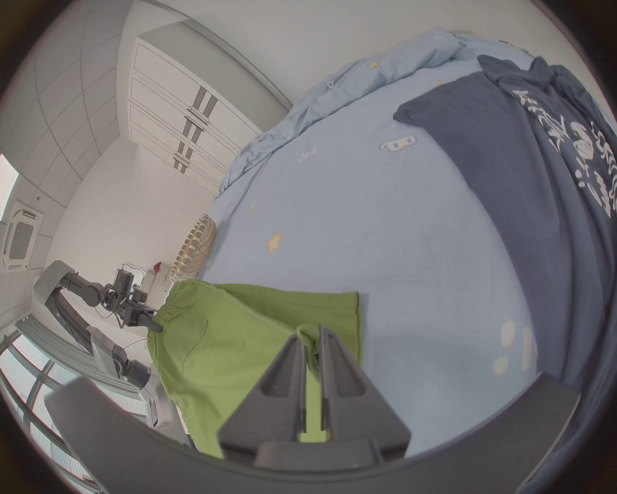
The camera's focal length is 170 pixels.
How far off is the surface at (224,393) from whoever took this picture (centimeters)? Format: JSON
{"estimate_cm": 15.9}
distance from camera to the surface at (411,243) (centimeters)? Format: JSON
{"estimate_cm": 12.6}
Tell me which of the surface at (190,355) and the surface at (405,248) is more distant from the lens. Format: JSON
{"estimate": "surface at (190,355)"}
